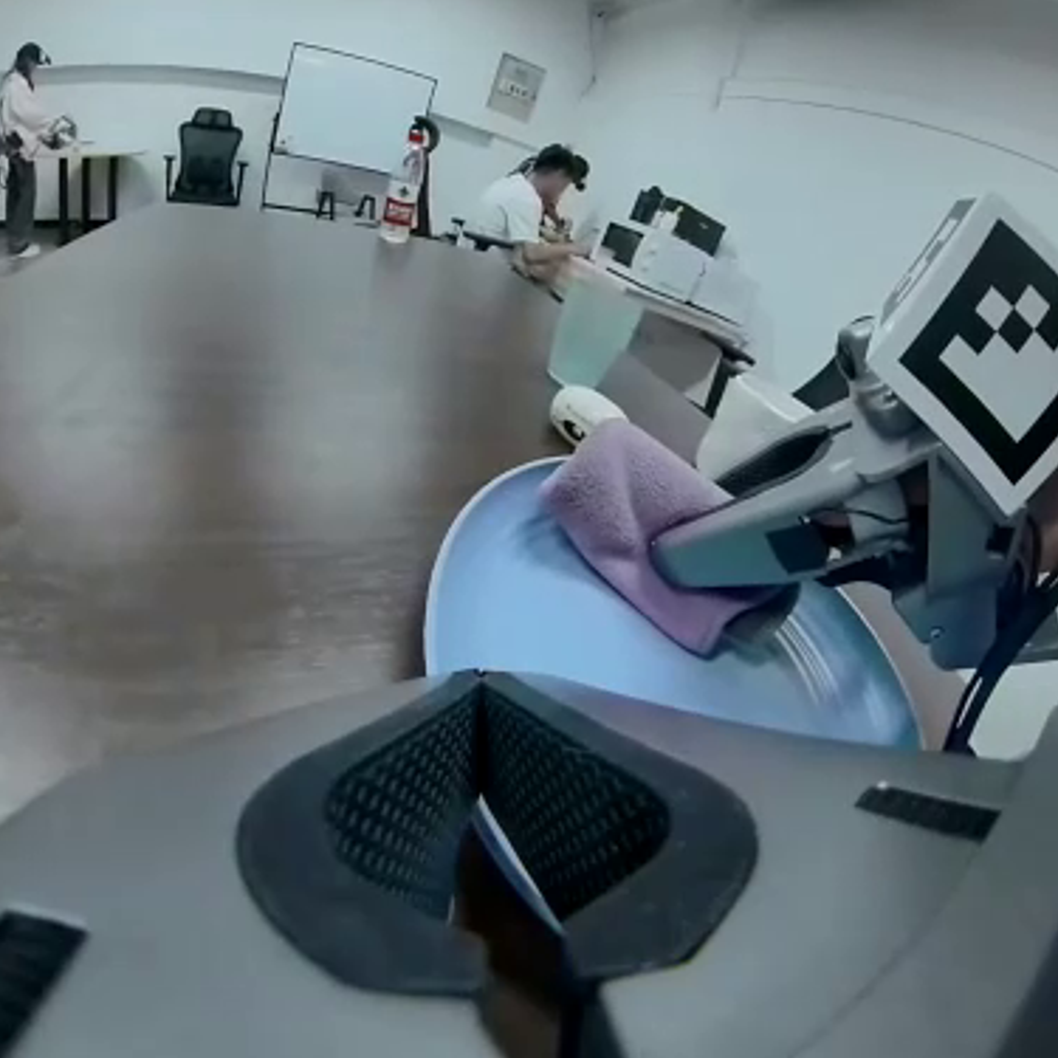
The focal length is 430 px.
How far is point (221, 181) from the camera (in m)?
2.756
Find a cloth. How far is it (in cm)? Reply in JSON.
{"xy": [627, 512], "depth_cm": 18.9}
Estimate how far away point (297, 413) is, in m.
0.258
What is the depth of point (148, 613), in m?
0.132
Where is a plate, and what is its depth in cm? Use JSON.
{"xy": [557, 619], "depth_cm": 18.0}
